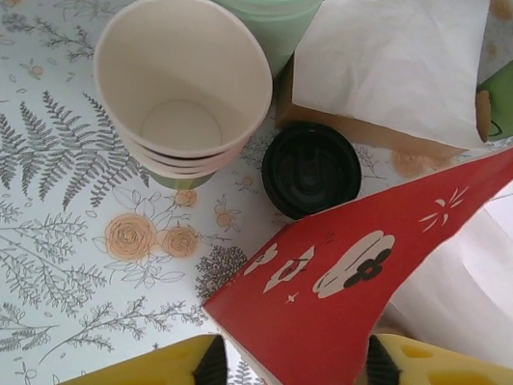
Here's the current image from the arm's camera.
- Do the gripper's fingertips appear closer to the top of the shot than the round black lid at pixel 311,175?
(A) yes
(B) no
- B
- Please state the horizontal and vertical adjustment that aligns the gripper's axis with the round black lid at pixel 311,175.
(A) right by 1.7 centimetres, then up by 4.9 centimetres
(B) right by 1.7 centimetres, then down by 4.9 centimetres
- B
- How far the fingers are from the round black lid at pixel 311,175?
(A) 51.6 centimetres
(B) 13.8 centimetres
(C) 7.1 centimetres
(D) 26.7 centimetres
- D
